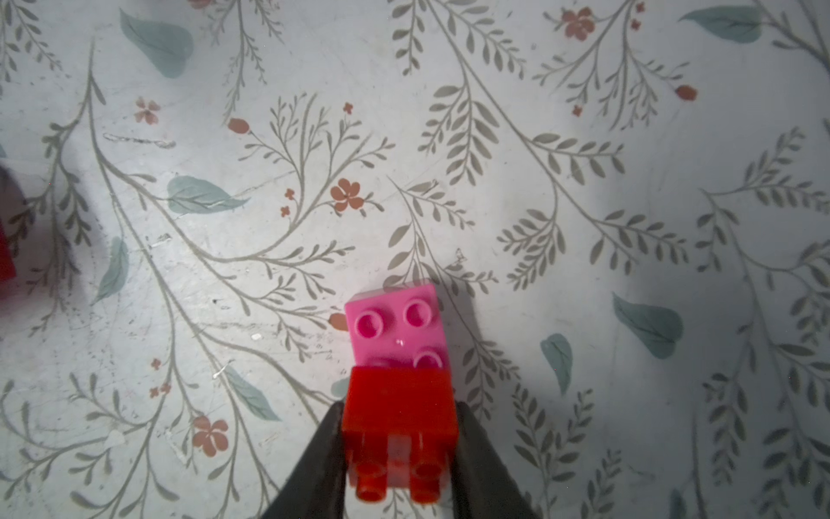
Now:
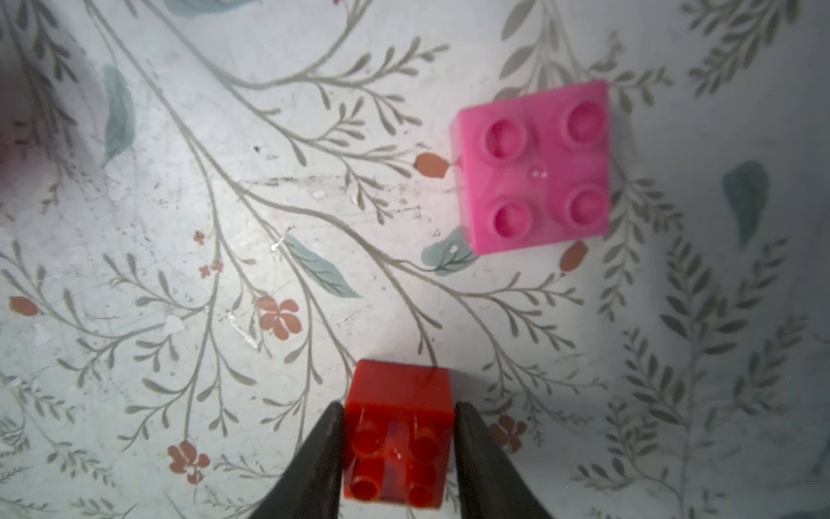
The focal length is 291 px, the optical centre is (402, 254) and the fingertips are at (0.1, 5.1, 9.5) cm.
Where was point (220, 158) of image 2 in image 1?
[185, 305]
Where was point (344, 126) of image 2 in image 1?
[280, 290]
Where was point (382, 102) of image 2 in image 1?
[308, 277]
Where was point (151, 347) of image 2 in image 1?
[88, 460]
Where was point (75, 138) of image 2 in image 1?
[76, 283]
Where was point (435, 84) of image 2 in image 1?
[345, 269]
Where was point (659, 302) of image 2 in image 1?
[512, 435]
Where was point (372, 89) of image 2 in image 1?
[302, 268]
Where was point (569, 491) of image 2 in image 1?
out of view
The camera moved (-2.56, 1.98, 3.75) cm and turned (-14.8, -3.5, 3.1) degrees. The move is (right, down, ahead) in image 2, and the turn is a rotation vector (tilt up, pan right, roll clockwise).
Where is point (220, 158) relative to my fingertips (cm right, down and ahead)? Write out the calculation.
In image 1: (185, 305)
Lens distortion: small, but non-square pixels can throw off triangulation
Depth by eye ≈ 8.8 cm
Right of the camera ≈ -5.5 cm
Down from the camera ≈ -2.7 cm
From the fingertips = (right, down, depth) - fingertips = (-5.5, -2.7, 8.8) - (0.1, 5.1, 9.5) = (-5.6, -7.8, -0.7) cm
Between the fingers? no
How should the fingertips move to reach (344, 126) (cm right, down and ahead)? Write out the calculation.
In image 1: (280, 290)
Lens distortion: small, but non-square pixels can throw off triangulation
Depth by eye ≈ 8.4 cm
Right of the camera ≈ -1.7 cm
Down from the camera ≈ -3.5 cm
From the fingertips = (right, down, depth) - fingertips = (-1.7, -3.5, 8.4) - (0.1, 5.1, 9.5) = (-1.8, -8.6, -1.1) cm
Between the fingers? no
